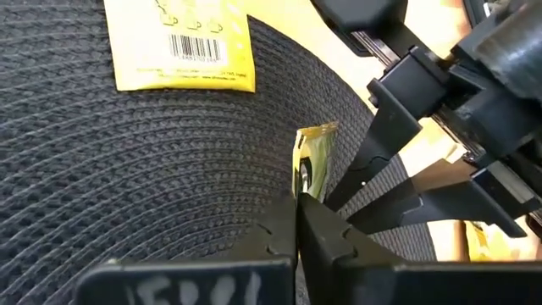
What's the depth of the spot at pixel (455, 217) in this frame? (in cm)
11.5 centimeters
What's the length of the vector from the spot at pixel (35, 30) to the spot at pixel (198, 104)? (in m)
0.059 meters
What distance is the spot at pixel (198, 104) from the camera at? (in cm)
12.2 centimeters
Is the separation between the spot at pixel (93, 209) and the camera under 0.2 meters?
yep
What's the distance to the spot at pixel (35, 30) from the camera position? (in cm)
9.1 centimeters
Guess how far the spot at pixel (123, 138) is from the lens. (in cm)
10.1 centimeters
